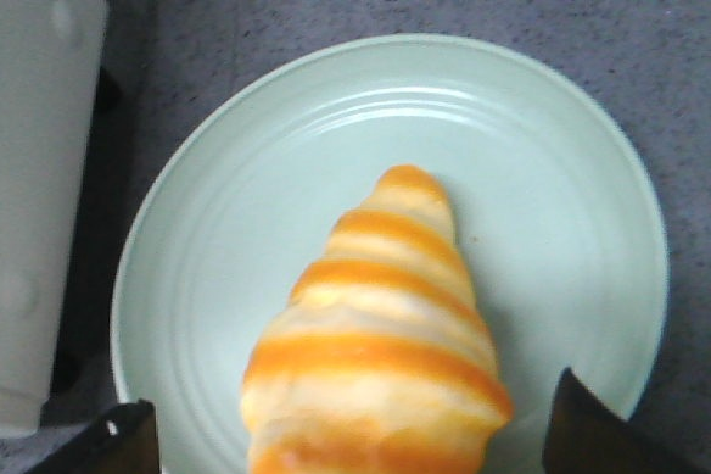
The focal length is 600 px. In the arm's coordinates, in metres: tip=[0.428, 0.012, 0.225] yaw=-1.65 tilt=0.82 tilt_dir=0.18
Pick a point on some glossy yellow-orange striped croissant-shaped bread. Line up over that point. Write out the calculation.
Glossy yellow-orange striped croissant-shaped bread: at (371, 390)
Going straight down, the gripper lands at: (402, 472)
Error right in the picture ≈ -0.006 m
Error up in the picture ≈ 0.021 m
Picture right, in the arm's axes = (cos(yaw), sin(yaw)) = (cos(-1.65), sin(-1.65)) = (-0.079, -0.997)
Picture up, in the arm's axes = (-sin(yaw), cos(yaw)) = (0.997, -0.079)
Move = error right × picture right + error up × picture up = -0.006 × (-0.079, -0.997) + 0.021 × (0.997, -0.079) = (0.021, 0.004) m
Target = tip + move = (0.428, 0.012) + (0.021, 0.004) = (0.449, 0.016) m
Length of the move = √(0.021² + 0.004²) = 0.021 m
Lined up already (within 0.02 m)? 0.021 ≥ 0.02, so no
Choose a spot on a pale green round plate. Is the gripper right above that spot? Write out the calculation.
Pale green round plate: at (561, 171)
Going straight down, the gripper lands at: (402, 472)
Error right in the picture ≈ 0.059 m
Error up in the picture ≈ 0.109 m
Picture right, in the arm's axes = (cos(yaw), sin(yaw)) = (cos(-1.65), sin(-1.65)) = (-0.079, -0.997)
Picture up, in the arm's axes = (-sin(yaw), cos(yaw)) = (0.997, -0.079)
Move = error right × picture right + error up × picture up = 0.059 × (-0.079, -0.997) + 0.109 × (0.997, -0.079) = (0.104, -0.067) m
Target = tip + move = (0.428, 0.012) + (0.104, -0.067) = (0.532, -0.055) m
Length of the move = √(0.104² + (-0.067)²) = 0.124 m
Lined up (within 0.02 m)? 0.124 ≥ 0.02, so no
